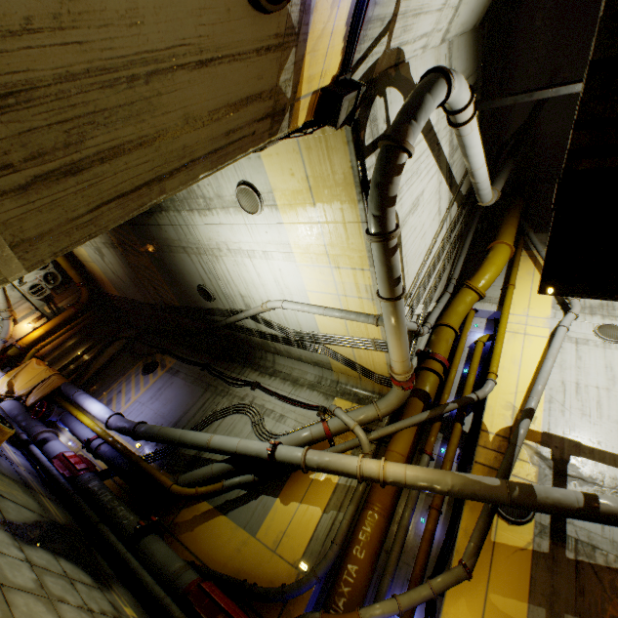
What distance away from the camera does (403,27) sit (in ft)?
17.8

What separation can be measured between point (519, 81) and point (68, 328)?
36.0 meters

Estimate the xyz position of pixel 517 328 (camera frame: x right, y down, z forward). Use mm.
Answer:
(7217, 675, 10753)

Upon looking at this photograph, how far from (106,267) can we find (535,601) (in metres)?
19.3

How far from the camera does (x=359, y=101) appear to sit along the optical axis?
466cm

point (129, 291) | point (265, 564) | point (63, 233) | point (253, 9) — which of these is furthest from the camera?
point (129, 291)

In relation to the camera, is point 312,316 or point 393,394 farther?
point 312,316

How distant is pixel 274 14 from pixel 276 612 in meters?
9.92

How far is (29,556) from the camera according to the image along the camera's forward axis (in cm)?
452

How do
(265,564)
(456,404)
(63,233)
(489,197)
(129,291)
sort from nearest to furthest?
1. (63,233)
2. (265,564)
3. (456,404)
4. (489,197)
5. (129,291)

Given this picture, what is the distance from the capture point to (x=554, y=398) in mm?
8588

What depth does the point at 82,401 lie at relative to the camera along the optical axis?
12.1 m

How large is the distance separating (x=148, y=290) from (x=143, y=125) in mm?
14306

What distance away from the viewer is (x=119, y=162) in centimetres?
229

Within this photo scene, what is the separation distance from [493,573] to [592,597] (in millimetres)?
1570

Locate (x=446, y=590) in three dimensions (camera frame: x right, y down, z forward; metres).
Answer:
(2.68, 5.46, 6.05)

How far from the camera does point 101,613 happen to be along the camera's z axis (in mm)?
4511

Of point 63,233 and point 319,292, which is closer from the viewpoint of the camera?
point 63,233

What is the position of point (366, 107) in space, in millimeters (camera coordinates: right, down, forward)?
(1022, -3563, 5536)

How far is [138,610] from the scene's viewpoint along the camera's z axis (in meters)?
5.53

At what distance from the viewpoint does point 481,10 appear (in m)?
10.3

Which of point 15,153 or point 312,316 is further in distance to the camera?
point 312,316

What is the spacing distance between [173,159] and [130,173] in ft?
1.41
